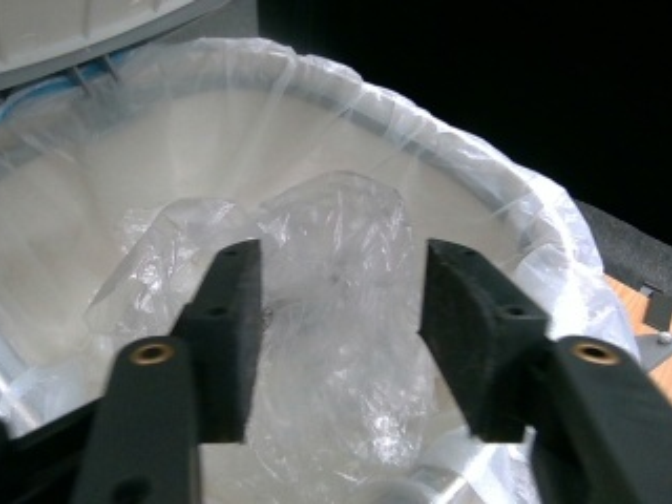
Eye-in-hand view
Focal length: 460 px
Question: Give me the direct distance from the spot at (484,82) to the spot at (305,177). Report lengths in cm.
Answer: 117.1 cm

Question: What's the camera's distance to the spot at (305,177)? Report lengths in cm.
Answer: 25.0 cm

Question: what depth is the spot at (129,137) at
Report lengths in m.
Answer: 0.203 m

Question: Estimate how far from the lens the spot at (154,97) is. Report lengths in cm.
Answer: 20.4 cm

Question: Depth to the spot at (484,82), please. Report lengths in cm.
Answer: 126.3 cm

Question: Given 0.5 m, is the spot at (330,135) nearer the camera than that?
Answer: yes

